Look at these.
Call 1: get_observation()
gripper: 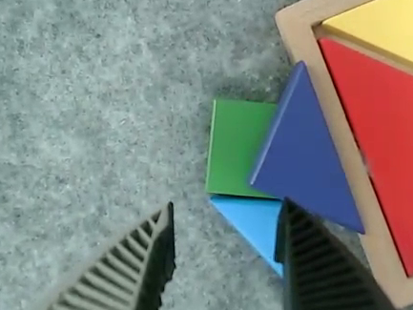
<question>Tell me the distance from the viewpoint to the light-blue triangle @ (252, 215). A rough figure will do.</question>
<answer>159 mm.</answer>
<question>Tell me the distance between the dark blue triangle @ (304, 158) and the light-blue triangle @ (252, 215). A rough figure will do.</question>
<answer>28 mm.</answer>
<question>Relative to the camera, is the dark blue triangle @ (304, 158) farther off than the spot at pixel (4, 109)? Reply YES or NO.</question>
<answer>NO.</answer>
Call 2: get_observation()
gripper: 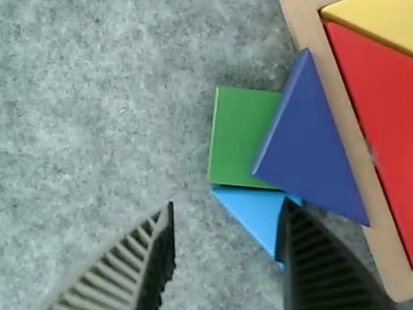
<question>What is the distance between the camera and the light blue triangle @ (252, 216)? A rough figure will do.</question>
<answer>156 mm.</answer>
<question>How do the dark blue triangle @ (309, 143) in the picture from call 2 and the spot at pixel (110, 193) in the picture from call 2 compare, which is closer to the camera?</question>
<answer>The dark blue triangle @ (309, 143) in the picture from call 2.</answer>
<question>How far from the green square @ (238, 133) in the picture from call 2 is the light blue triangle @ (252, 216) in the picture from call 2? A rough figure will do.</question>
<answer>30 mm.</answer>
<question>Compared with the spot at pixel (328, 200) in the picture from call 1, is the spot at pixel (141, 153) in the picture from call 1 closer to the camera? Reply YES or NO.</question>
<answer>NO.</answer>
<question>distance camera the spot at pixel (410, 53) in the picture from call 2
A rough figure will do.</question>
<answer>149 mm.</answer>
